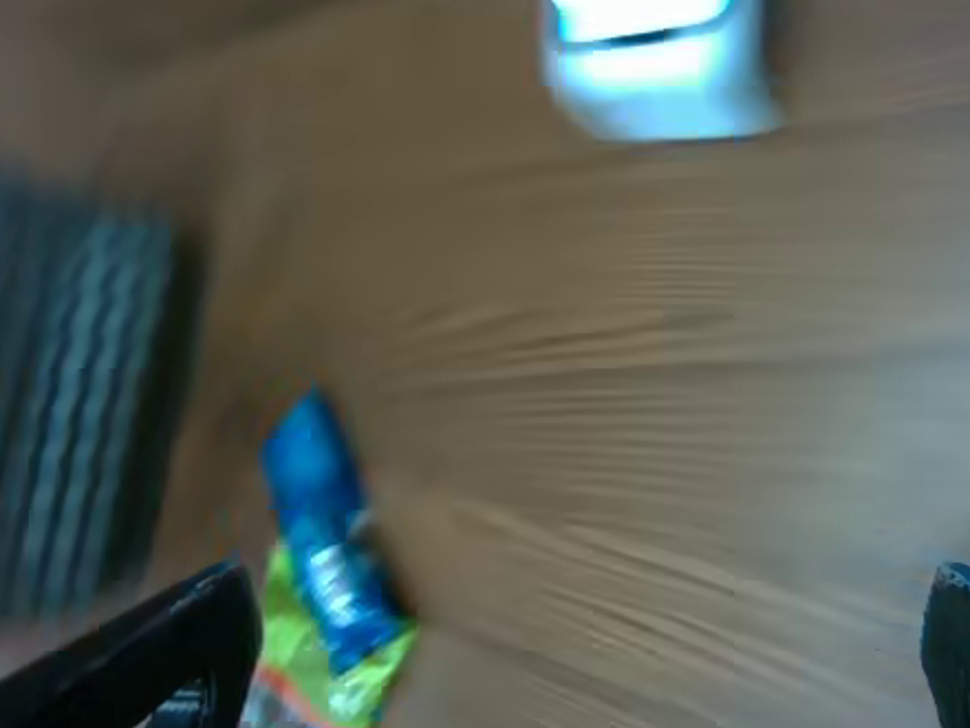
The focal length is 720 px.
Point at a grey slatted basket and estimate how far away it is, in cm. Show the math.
Pixel: (31, 290)
Edge pixels: (33, 186), (33, 614)
Apparent span = 614 − 186 = 428 px
Real span ≈ 33.8 cm
Distance from the camera = focal length × real span ÷ apparent span = 720 × 33.8 ÷ 428 = 56.9 cm
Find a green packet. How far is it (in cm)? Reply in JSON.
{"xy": [336, 704], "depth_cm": 45.0}
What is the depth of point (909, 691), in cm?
28.8
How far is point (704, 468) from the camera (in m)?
0.353
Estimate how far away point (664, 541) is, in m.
0.359
